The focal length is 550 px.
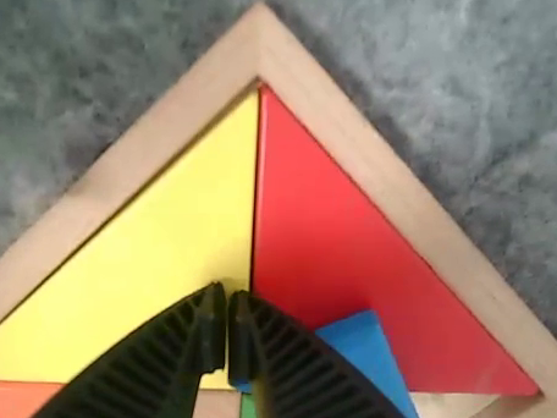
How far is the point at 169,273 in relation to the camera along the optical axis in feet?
0.40

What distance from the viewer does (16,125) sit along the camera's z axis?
0.12 meters

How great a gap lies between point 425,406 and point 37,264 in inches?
3.99

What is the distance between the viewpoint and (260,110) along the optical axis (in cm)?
11.0

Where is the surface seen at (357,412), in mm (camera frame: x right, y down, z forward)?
(13, 33, 91)

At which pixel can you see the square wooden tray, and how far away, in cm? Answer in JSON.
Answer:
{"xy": [379, 169], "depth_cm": 11.6}

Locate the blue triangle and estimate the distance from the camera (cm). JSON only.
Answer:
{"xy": [365, 346], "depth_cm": 11.9}

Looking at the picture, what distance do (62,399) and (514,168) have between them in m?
0.10

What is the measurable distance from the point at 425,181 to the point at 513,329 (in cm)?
4.0

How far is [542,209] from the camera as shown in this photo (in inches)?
5.10

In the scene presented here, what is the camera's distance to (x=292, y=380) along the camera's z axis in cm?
9.6

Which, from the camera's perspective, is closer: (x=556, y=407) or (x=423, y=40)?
(x=423, y=40)

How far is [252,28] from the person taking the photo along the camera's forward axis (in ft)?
0.34

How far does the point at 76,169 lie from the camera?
0.12m

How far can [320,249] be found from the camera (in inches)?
4.79

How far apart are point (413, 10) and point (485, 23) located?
1.5 cm

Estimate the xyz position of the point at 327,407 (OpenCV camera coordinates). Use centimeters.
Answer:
(0.8, 3.3, 9.2)

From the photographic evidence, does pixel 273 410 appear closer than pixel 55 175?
Yes
